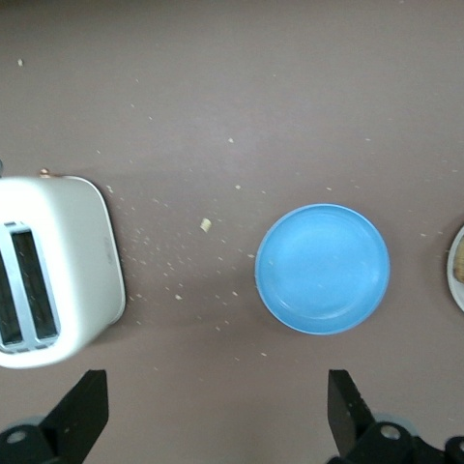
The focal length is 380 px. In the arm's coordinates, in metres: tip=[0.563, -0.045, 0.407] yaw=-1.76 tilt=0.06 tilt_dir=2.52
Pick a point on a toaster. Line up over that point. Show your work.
Toaster: at (32, 242)
Where the gripper would land: (243, 237)
Error right in the picture ≈ -0.248 m
Error up in the picture ≈ 0.018 m
Picture right, in the arm's axes = (cos(yaw), sin(yaw)) = (cos(-1.76), sin(-1.76)) = (-0.188, -0.982)
Picture up, in the arm's axes = (-sin(yaw), cos(yaw)) = (0.982, -0.188)
Move = error right * picture right + error up * picture up = -0.248 * (-0.188, -0.982) + 0.018 * (0.982, -0.188) = (0.064, 0.240) m
Goal = tip + move = (0.563, -0.045) + (0.064, 0.240) = (0.627, 0.195) m
Length of the move = sqrt(0.064^2 + 0.240^2) = 0.248 m
Lined up to begin with (within 0.02 m)? 0.248 >= 0.02, so no
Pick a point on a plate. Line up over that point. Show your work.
Plate: at (322, 266)
Where the gripper would land: (243, 237)
Error right in the picture ≈ 0.121 m
Error up in the picture ≈ -0.046 m
Picture right, in the arm's axes = (cos(yaw), sin(yaw)) = (cos(-1.76), sin(-1.76)) = (-0.188, -0.982)
Picture up, in the arm's axes = (-sin(yaw), cos(yaw)) = (0.982, -0.188)
Move = error right * picture right + error up * picture up = 0.121 * (-0.188, -0.982) + (-0.046) * (0.982, -0.188) = (-0.068, -0.110) m
Goal = tip + move = (0.563, -0.045) + (-0.068, -0.110) = (0.495, -0.155) m
Length of the move = sqrt((-0.068)^2 + (-0.110)^2) = 0.129 m
Lined up to begin with (within 0.02 m)? 0.129 >= 0.02, so no
